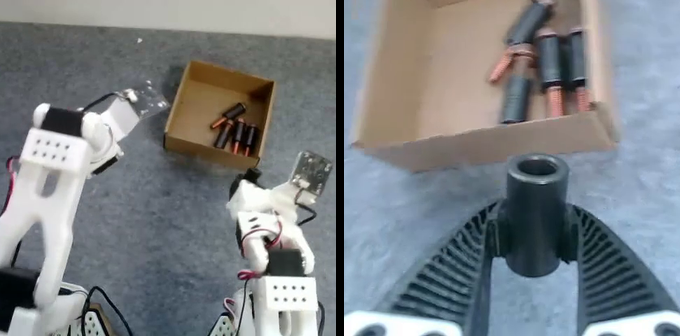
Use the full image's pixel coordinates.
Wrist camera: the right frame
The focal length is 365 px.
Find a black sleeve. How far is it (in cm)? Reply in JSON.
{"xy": [531, 206], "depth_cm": 10.8}
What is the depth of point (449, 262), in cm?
9.2
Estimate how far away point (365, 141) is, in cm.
22.1
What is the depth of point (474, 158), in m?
0.228
